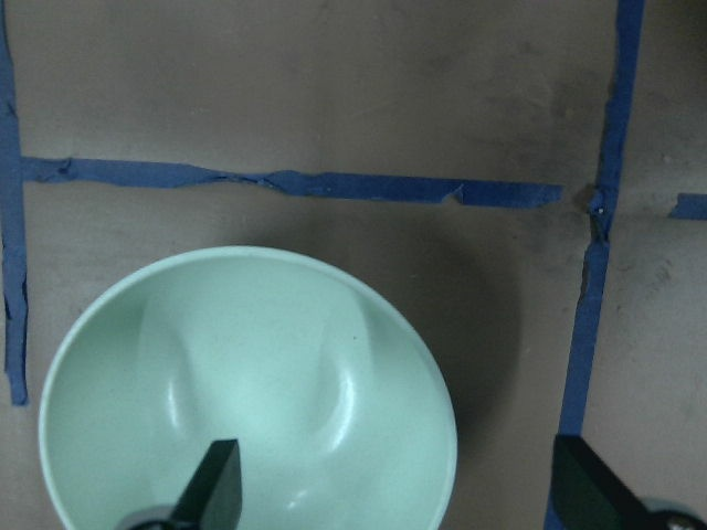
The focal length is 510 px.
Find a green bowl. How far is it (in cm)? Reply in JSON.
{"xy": [266, 348], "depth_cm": 21.1}
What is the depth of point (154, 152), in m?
0.201
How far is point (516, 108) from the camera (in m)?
0.197
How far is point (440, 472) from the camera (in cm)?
17.1
